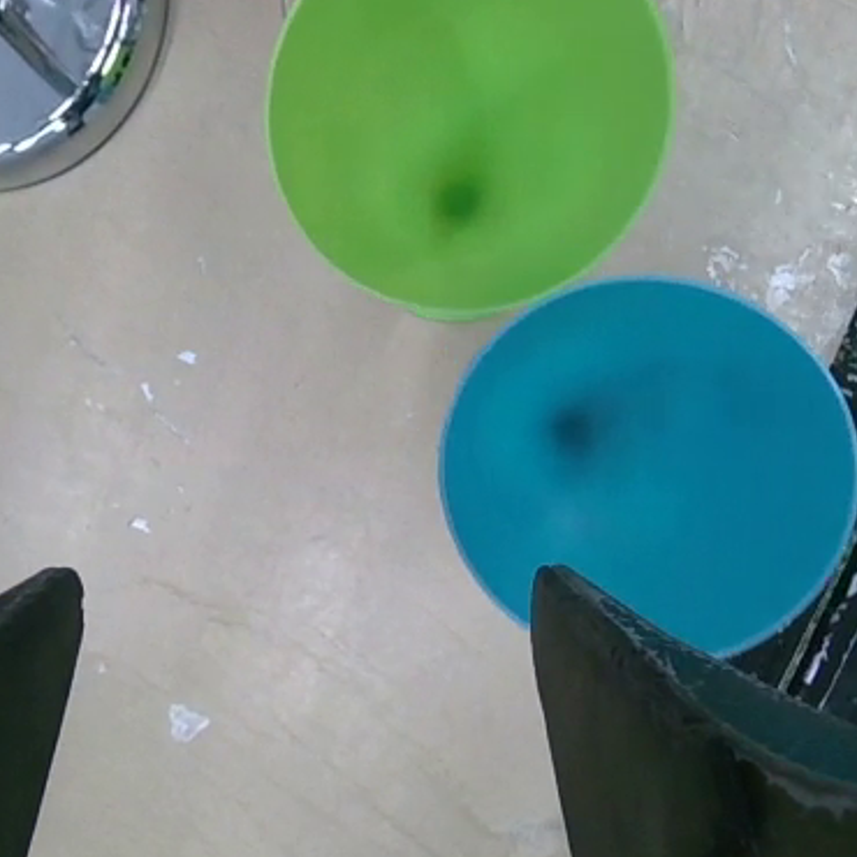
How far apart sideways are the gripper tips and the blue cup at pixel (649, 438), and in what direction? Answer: 4 in right.
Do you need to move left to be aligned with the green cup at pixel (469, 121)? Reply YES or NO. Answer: NO.
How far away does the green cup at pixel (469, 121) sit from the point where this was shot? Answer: 10 in.
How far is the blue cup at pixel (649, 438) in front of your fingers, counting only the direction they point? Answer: 4 in.
